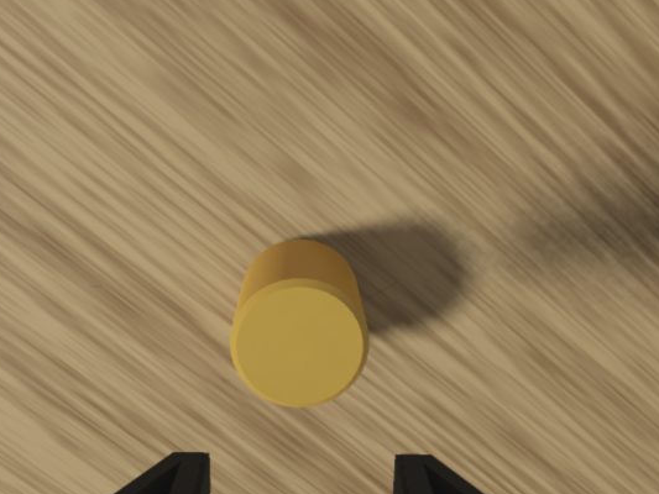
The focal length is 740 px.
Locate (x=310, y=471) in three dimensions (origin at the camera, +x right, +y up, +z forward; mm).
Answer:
(-5, -59, 195)

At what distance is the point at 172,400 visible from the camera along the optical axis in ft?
0.617

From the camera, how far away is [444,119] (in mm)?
172

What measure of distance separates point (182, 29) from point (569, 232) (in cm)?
10.2

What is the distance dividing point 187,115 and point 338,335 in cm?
6.2

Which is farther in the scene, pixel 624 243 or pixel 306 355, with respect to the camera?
pixel 624 243

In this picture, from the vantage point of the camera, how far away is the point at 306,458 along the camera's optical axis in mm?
194

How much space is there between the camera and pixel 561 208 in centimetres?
17.9

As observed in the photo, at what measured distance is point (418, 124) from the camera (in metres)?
0.172

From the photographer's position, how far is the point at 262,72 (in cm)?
16.8

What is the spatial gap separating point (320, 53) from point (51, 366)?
10.1 centimetres

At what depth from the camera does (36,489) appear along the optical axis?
19.3 centimetres

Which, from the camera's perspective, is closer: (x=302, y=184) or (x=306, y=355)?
(x=306, y=355)

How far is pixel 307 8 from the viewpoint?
0.164 m

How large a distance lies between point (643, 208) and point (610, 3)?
1.90 inches

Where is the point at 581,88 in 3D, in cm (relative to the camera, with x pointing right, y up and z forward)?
(5.7, 3.6, 17.1)
